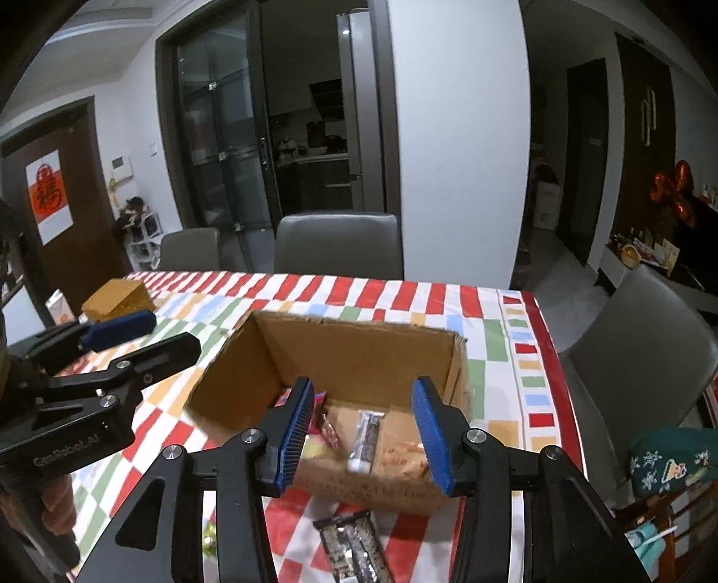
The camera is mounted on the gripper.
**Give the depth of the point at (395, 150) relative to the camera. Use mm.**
The depth is 1094 millimetres.

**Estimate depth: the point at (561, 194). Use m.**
2.438 metres from the camera.

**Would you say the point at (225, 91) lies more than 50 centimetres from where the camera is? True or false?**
True.

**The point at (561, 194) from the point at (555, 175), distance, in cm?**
They're about 25.1 centimetres apart.

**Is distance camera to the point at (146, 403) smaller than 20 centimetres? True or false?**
False.

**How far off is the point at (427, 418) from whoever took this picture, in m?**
Estimated at 0.095 metres.

